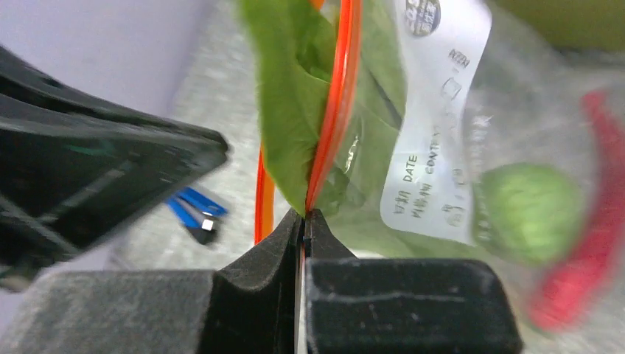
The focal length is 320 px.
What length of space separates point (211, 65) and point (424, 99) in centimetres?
54.1

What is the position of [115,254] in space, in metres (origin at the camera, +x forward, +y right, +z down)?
(0.650, -0.417, 0.163)

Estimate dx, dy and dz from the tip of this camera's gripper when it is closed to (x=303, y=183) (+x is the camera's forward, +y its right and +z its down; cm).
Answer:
(-1.6, -0.1, -1.5)

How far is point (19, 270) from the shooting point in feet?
0.426

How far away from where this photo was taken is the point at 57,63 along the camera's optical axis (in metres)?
0.503

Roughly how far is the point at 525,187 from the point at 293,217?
0.779 feet

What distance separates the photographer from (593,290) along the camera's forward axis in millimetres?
266

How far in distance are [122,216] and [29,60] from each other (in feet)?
1.681

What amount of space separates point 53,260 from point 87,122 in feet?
0.215

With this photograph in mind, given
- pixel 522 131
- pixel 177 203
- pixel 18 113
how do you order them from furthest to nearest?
pixel 177 203 → pixel 522 131 → pixel 18 113

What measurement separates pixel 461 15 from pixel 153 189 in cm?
17.8

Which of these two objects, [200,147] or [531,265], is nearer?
[200,147]

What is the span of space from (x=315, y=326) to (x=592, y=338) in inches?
13.82

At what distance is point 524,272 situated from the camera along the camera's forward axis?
10.96 inches

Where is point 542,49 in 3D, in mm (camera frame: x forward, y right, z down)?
(313, 222, -124)

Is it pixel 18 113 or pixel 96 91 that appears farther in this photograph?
pixel 96 91

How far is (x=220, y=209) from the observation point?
0.505 metres

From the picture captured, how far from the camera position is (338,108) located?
12.9cm

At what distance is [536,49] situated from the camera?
1.024ft

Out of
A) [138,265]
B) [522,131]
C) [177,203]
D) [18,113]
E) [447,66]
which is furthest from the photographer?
[138,265]

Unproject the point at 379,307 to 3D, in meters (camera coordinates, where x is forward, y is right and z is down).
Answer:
(0.031, 0.006, 0.013)

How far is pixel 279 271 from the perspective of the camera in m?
0.078

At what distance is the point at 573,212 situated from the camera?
266 mm

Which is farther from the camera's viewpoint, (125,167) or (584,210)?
(584,210)

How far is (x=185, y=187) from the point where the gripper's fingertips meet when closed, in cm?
6.0

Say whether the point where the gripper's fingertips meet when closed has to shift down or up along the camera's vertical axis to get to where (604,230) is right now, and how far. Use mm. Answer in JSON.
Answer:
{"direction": "down", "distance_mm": 27}

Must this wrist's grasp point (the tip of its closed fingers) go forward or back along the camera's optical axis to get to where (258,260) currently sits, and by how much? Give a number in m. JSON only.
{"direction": "back", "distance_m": 0.065}
